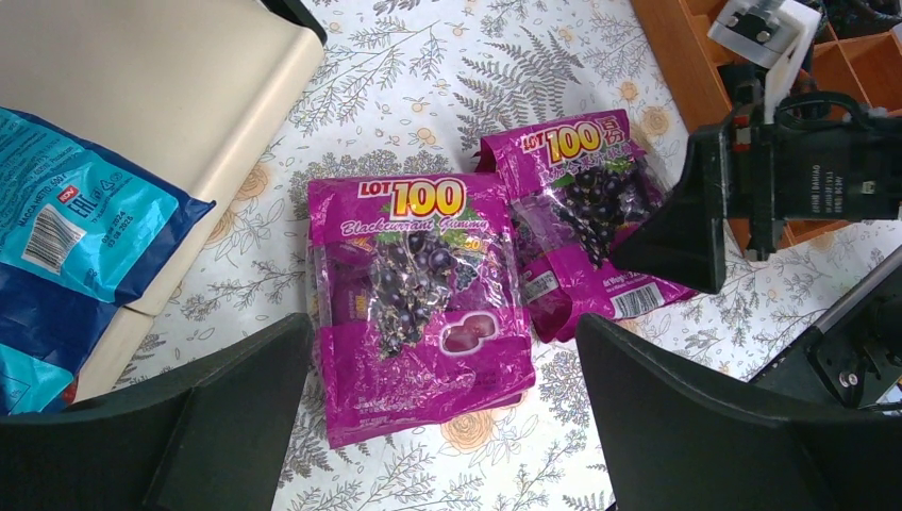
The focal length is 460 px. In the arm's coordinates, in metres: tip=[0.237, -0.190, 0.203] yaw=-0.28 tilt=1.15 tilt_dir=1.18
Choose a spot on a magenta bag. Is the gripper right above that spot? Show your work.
Magenta bag: at (423, 322)
Spot straight below the gripper: (395, 346)
Error right in the picture ≈ 0.016 m
Error up in the picture ≈ 0.015 m
Picture right, in the arm's axes = (cos(yaw), sin(yaw)) = (cos(-0.28), sin(-0.28)) = (0.961, -0.276)
Picture up, in the arm's axes = (-sin(yaw), cos(yaw)) = (0.276, 0.961)
Move = error right × picture right + error up × picture up = 0.016 × (0.961, -0.276) + 0.015 × (0.276, 0.961) = (0.020, 0.010) m
Target = tip + move = (0.237, -0.190) + (0.020, 0.010) = (0.257, -0.180) m
Length of the move = √(0.020² + 0.010²) = 0.022 m
Lined up (within 0.02 m)? 0.022 ≥ 0.02, so no
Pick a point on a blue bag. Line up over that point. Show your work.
Blue bag: at (98, 220)
Spot straight below the gripper: (395, 346)
Error right in the picture ≈ -0.164 m
Error up in the picture ≈ 0.062 m
Picture right, in the arm's axes = (cos(yaw), sin(yaw)) = (cos(-0.28), sin(-0.28)) = (0.961, -0.276)
Picture up, in the arm's axes = (-sin(yaw), cos(yaw)) = (0.276, 0.961)
Move = error right × picture right + error up × picture up = -0.164 × (0.961, -0.276) + 0.062 × (0.276, 0.961) = (-0.140, 0.105) m
Target = tip + move = (0.237, -0.190) + (-0.140, 0.105) = (0.097, -0.085) m
Length of the move = √((-0.140)² + 0.105²) = 0.175 m
Lined up to begin with (within 0.02 m)? 0.175 ≥ 0.02, so no
